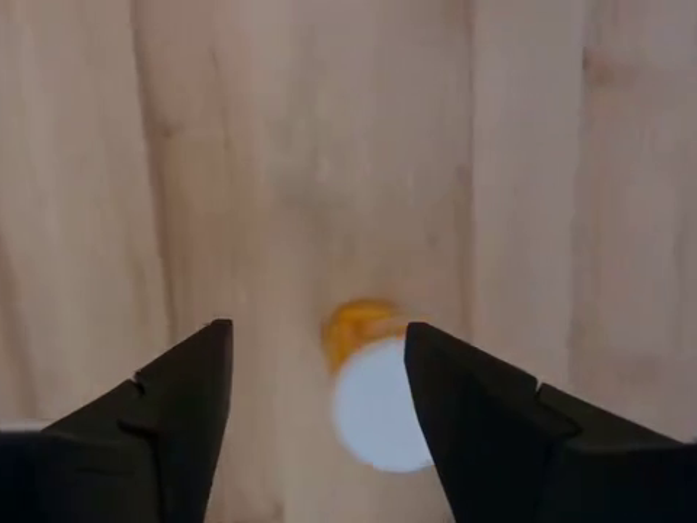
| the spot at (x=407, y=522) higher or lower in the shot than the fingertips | lower |
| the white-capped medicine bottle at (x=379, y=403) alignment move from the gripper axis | 0.9in right, then 1.9in down |
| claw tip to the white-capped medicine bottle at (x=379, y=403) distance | 2.7in |
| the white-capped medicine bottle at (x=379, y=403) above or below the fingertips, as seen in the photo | below |
